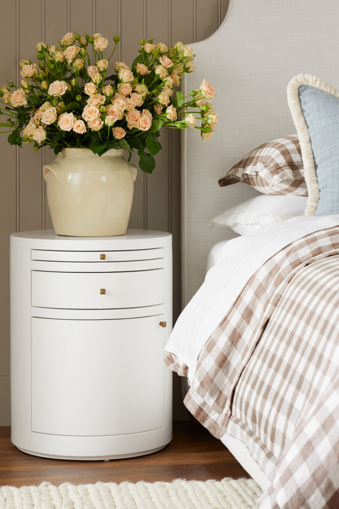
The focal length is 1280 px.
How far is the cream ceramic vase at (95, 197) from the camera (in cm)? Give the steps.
Edge pixels: (43, 173), (137, 173)
True size ≈ 26.3 cm
Size in pixels = 137 - 43 = 94 px
Distance = focal length * true size / size in pixels = 1280 * 26.3 / 94 = 358.1 cm
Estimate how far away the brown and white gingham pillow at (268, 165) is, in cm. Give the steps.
Edge pixels: (218, 181), (305, 181)
True size ≈ 24.4 cm
Size in pixels = 305 - 218 = 87 px
Distance = focal length * true size / size in pixels = 1280 * 24.4 / 87 = 359.0 cm
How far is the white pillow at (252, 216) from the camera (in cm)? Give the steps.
Edge pixels: (220, 226), (302, 196)
True size ≈ 24.6 cm
Size in pixels = sqrt((302 - 220)^2 + (226 - 196)^2) = 87 px
Distance = focal length * true size / size in pixels = 1280 * 24.6 / 87 = 361.9 cm
